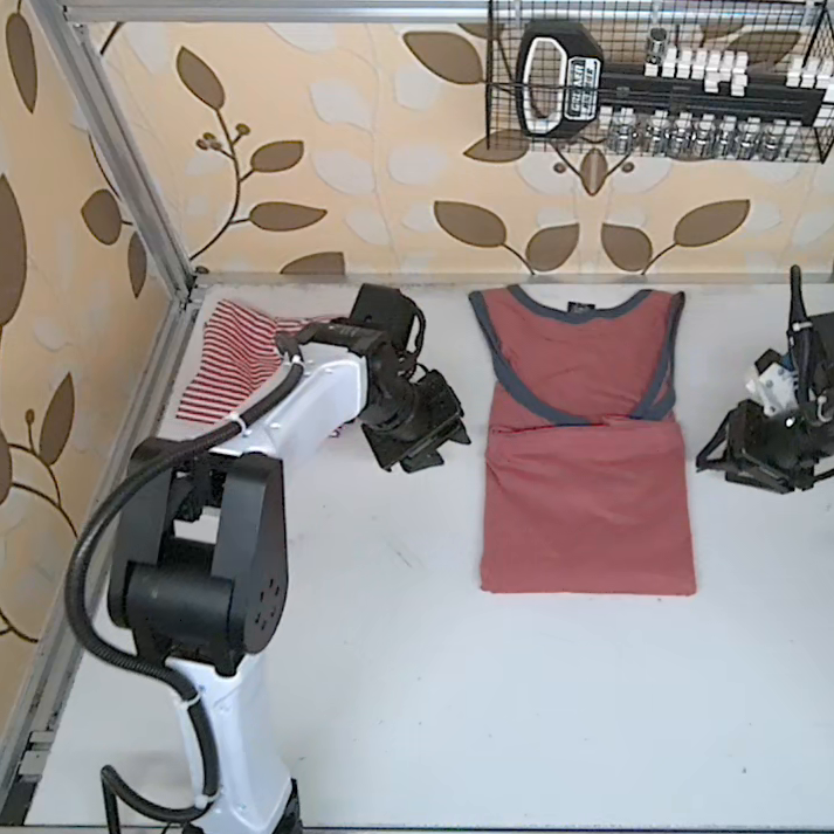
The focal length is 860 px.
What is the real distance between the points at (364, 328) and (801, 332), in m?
0.408
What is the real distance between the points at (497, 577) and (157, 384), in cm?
57.6
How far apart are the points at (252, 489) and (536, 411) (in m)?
0.582
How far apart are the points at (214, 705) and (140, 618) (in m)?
0.081
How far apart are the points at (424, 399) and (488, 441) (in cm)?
21.0
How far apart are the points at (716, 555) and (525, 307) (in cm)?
42.7
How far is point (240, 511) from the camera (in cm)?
51.9
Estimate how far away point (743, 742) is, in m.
0.838
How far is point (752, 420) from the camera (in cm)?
87.3
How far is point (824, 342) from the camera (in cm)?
80.0
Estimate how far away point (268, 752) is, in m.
0.644
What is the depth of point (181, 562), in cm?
53.6
